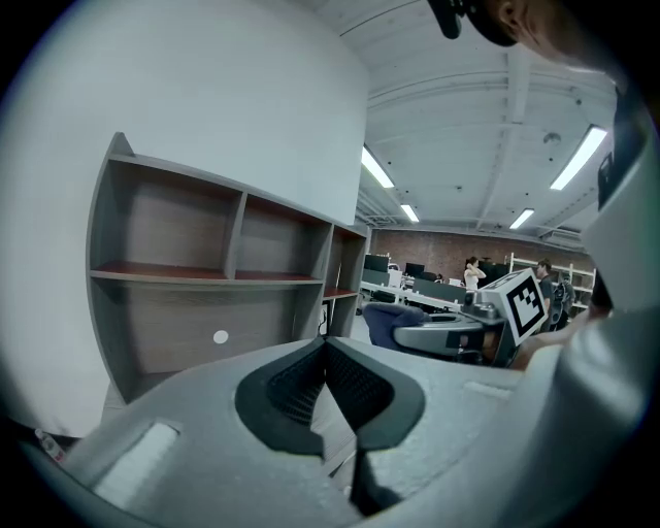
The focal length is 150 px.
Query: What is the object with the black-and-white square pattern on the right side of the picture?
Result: It is a white block with a printed fiducial marker on it, attached to a grey device.
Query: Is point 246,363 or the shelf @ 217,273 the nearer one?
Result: Point 246,363.
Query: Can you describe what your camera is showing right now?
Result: My gripper is in the foreground facing a grey shelving unit against a white wall, with another gripper-like device bearing a black-and-white marker on the right and an office with desks, monitors and people in the background.
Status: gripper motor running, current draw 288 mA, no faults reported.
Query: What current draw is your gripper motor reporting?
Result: 288 mA
